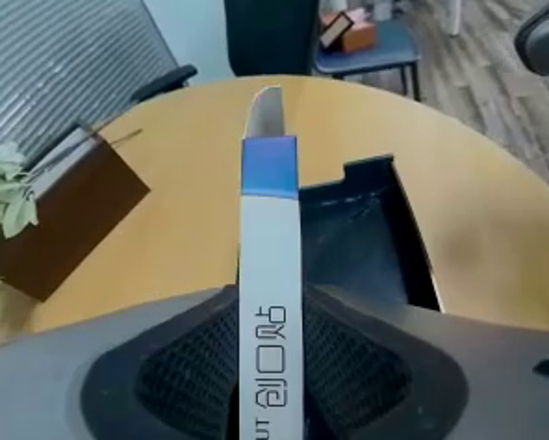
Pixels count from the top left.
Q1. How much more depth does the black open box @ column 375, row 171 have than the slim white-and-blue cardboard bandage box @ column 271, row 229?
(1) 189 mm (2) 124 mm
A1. 2

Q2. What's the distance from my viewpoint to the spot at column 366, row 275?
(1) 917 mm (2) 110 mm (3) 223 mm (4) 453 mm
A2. 3

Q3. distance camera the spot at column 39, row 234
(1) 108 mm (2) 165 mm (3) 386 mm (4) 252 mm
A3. 4

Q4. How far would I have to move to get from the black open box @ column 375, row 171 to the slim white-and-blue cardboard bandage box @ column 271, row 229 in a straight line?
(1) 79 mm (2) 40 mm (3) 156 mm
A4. 3

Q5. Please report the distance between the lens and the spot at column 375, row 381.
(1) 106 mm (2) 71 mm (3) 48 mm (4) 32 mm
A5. 2

